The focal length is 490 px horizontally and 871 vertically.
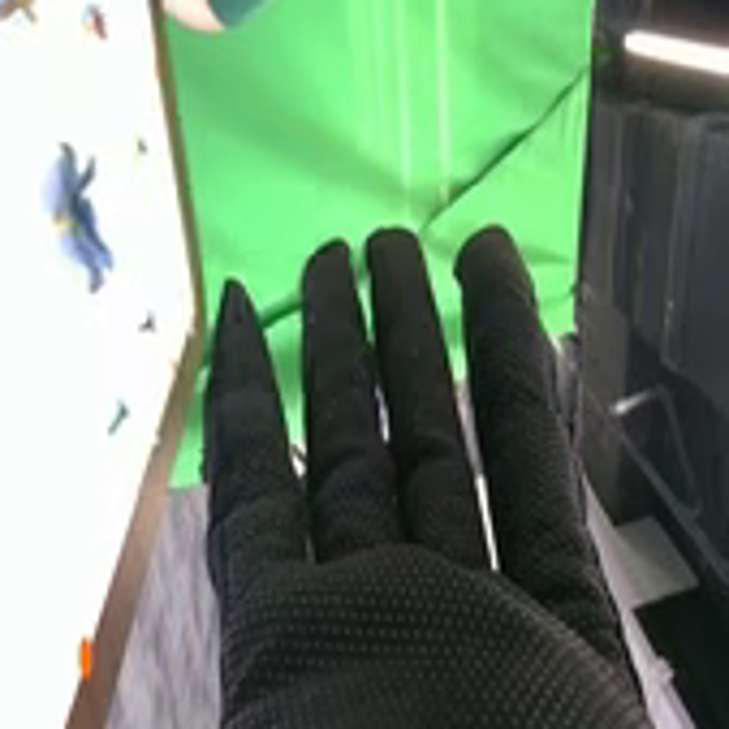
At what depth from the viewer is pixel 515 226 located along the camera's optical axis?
132.2 centimetres

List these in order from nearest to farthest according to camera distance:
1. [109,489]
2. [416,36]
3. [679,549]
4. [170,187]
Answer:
1. [109,489]
2. [170,187]
3. [416,36]
4. [679,549]

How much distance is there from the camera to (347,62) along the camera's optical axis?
4.088ft

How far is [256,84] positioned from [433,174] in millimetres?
473

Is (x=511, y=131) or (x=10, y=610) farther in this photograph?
(x=511, y=131)

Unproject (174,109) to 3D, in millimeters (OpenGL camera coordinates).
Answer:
(-194, 147, -513)

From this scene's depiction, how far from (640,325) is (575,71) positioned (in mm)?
964

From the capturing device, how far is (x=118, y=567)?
1.016ft

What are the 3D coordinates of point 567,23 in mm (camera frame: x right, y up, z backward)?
(527, 498, -1247)

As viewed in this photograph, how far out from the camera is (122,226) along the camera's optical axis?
0.357 metres

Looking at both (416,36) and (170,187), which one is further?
(416,36)

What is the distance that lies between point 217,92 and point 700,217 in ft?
5.313

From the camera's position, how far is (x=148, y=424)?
37.1 centimetres

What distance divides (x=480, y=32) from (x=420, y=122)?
197 mm

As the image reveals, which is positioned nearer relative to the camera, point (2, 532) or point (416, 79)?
point (2, 532)

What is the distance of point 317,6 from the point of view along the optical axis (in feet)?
4.011

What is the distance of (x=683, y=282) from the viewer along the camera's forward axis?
5.735ft

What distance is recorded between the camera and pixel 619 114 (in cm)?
196.9

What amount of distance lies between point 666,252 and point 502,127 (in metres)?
0.962

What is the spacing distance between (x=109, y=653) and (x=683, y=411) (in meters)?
2.224

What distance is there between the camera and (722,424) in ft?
5.886

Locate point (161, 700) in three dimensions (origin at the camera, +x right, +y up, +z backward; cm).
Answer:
(-73.0, -68.4, -177.0)

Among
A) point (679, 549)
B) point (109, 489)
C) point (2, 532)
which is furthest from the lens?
point (679, 549)
